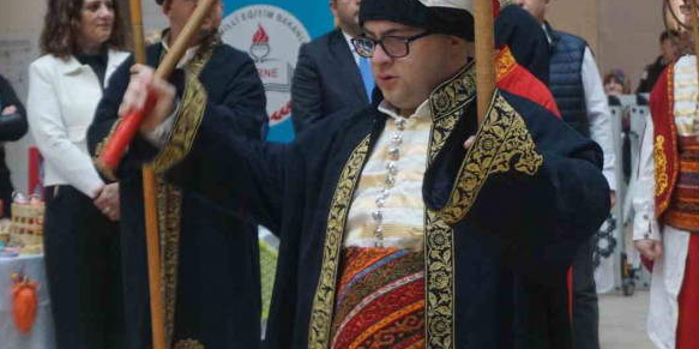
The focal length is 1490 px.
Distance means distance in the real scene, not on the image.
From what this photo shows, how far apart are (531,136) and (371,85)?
360 centimetres

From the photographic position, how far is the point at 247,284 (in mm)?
5136

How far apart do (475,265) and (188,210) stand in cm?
219

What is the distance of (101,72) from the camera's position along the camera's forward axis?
625cm

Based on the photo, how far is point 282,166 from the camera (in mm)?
3290

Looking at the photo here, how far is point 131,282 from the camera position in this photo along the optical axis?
16.9 feet

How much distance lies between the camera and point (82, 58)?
247 inches

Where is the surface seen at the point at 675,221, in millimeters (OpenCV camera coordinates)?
(1201, 172, 5476)

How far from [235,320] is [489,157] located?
2.57 metres

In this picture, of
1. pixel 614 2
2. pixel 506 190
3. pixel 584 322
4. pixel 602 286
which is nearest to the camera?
pixel 506 190

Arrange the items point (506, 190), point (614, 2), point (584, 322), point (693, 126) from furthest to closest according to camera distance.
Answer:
point (614, 2), point (584, 322), point (693, 126), point (506, 190)

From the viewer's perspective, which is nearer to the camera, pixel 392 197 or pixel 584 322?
pixel 392 197

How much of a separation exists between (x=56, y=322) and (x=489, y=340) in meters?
3.30

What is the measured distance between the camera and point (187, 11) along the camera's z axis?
16.7 ft

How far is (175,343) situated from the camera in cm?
503

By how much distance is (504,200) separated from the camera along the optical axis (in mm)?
2683

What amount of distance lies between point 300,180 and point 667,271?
2.61m

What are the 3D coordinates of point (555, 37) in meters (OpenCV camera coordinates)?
(0.98, -0.65, 7.05)

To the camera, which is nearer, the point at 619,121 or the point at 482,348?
the point at 482,348

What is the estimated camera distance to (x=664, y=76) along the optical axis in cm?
568

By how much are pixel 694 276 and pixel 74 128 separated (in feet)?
8.33

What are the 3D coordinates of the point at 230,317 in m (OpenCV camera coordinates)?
(-0.40, 0.49, 5.09)
